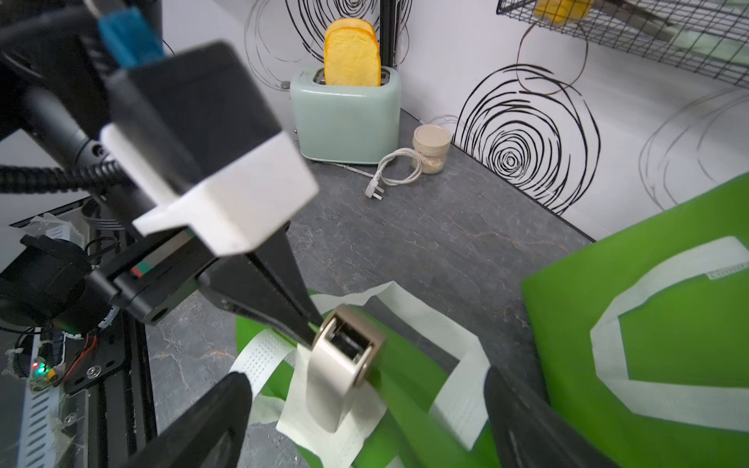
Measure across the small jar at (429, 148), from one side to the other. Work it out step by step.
Real span ~ 7.2 cm
Edge pixels: (412, 145), (446, 152)
Span in pixels = sqrt((446 - 412)**2 + (152 - 145)**2) = 35 px
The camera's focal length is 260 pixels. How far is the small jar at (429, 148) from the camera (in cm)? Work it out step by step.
Depth = focal length * real span / span in pixels = 260 * 7.2 / 35 = 53.5 cm
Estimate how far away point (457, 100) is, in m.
0.65
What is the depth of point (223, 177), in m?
0.07
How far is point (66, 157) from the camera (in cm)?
12.9
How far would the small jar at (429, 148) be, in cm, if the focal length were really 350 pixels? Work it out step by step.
Depth = focal length * real span / span in pixels = 350 * 7.2 / 35 = 72.0 cm
